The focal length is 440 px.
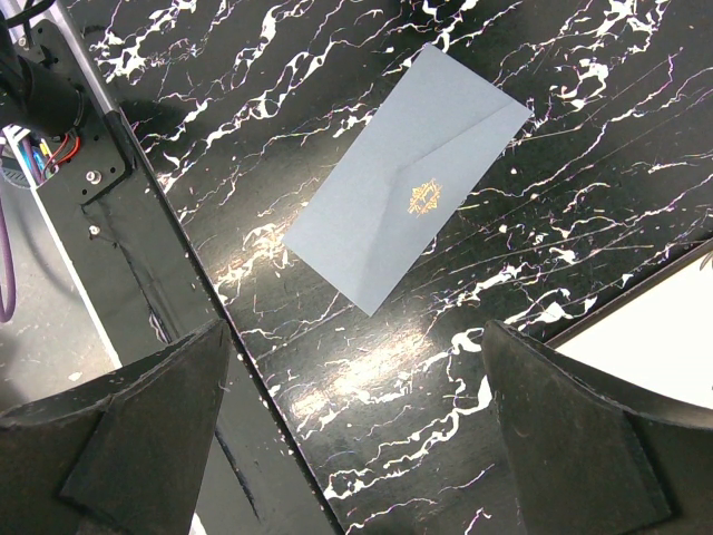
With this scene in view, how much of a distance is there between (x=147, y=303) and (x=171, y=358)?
36.5 centimetres

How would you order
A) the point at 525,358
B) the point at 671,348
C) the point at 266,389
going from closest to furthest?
1. the point at 525,358
2. the point at 671,348
3. the point at 266,389

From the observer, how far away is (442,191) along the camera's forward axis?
0.373 metres

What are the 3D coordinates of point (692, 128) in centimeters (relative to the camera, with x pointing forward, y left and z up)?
(33.6, -25.9, 11.2)

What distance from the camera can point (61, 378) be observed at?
45.5 cm

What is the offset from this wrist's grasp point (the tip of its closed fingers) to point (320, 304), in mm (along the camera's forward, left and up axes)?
(250, 35, -10)

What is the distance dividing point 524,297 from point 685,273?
11.8 centimetres

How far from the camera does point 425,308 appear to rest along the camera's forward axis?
0.378 m

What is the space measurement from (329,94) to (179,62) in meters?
0.163

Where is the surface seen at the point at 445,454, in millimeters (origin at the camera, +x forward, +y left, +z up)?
(373, -72, -156)

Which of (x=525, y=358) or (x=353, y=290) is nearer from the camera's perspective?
(x=525, y=358)

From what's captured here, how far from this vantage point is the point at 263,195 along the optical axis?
41.2 centimetres

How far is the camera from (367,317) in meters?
0.389

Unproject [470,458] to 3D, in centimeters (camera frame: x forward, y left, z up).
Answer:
(36.8, -9.3, -15.8)

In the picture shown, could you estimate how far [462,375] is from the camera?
1.215 ft

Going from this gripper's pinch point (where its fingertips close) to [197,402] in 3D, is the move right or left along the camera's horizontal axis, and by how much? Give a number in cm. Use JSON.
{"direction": "left", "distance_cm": 4.3}

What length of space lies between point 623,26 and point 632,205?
146mm

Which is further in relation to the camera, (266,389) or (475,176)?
(266,389)

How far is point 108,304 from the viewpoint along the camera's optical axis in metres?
0.443

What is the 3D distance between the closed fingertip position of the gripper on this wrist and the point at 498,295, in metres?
0.246

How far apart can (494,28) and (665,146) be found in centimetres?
17.0

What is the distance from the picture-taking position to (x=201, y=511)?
0.416m

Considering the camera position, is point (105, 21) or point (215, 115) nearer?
point (215, 115)

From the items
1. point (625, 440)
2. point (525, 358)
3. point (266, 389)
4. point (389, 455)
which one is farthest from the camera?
point (266, 389)

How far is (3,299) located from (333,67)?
434 millimetres

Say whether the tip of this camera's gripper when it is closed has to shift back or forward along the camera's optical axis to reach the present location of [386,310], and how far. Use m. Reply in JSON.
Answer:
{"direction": "forward", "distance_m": 0.236}

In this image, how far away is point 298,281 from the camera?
404 mm
